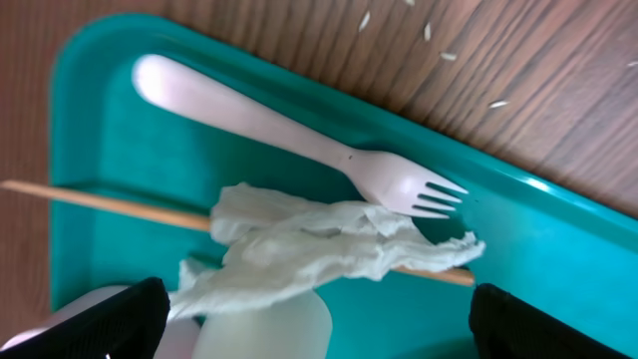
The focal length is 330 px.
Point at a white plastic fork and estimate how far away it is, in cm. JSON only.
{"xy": [389, 179], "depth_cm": 14.2}
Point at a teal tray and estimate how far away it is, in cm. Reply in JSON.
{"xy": [136, 154], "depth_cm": 16.6}
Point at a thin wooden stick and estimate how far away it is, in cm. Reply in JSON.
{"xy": [457, 275], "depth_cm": 16.9}
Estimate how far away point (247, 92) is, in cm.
14.3
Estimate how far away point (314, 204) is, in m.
0.152
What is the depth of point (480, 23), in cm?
12.5
